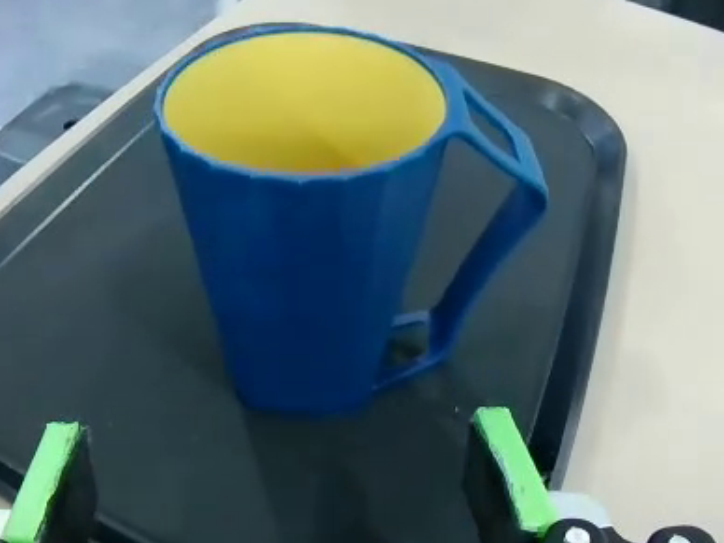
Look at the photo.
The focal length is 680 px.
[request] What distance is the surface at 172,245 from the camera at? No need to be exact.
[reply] About 294 millimetres.
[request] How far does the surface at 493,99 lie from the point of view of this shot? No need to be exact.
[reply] About 392 millimetres.
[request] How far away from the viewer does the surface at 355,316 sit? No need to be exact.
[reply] About 194 millimetres.
